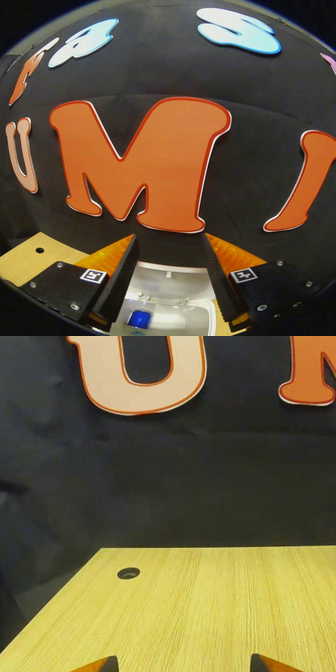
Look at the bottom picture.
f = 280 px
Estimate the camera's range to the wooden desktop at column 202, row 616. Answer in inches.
15.9 in
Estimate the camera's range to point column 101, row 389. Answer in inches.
20.9 in
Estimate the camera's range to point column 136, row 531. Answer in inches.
25.8 in
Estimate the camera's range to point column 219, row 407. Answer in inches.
20.2 in
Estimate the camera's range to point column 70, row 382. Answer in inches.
21.1 in
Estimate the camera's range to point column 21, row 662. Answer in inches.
11.9 in
